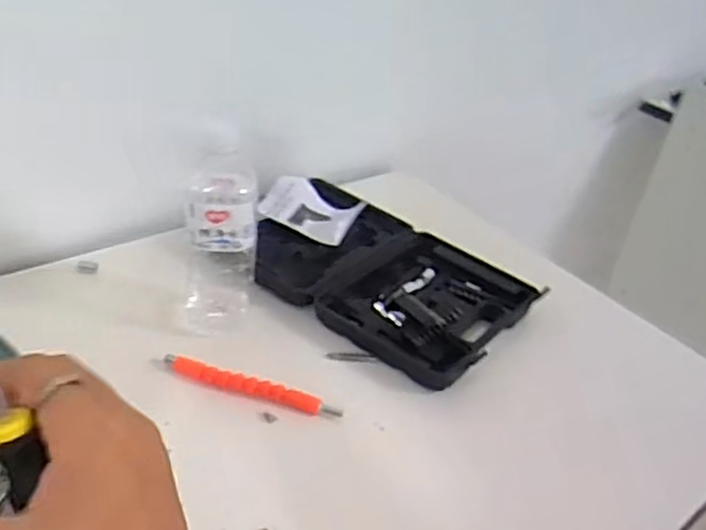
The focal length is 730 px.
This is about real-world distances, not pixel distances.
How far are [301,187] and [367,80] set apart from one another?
247mm

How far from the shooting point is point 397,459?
642 millimetres

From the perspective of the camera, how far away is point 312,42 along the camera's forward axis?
1.04 meters

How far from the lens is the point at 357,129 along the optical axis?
3.437ft

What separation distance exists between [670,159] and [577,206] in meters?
0.22

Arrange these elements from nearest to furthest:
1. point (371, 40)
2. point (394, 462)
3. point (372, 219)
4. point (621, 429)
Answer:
point (394, 462) < point (621, 429) < point (372, 219) < point (371, 40)

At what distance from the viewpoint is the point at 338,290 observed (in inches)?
31.15

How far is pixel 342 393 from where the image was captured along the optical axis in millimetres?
673

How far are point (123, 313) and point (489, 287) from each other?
38.5 centimetres

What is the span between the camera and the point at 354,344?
28.34 inches

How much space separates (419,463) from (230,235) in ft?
0.86

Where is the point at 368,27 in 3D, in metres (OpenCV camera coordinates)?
(0.022, -0.329, 1.017)

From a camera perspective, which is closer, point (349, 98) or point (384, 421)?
point (384, 421)

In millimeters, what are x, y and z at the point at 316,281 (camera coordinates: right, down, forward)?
(-39, 17, 792)

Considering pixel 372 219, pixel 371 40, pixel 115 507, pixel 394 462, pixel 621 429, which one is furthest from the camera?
pixel 371 40

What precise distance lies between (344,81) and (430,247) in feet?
1.08

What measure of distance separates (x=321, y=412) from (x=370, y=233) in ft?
0.90

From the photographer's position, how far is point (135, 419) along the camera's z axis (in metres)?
0.32

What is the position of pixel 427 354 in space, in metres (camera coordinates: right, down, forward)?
(0.072, 0.087, 0.711)

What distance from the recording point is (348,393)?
0.67 m

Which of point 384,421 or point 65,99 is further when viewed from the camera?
point 65,99

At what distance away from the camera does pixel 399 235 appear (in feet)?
2.83

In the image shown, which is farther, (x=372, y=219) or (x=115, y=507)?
(x=372, y=219)
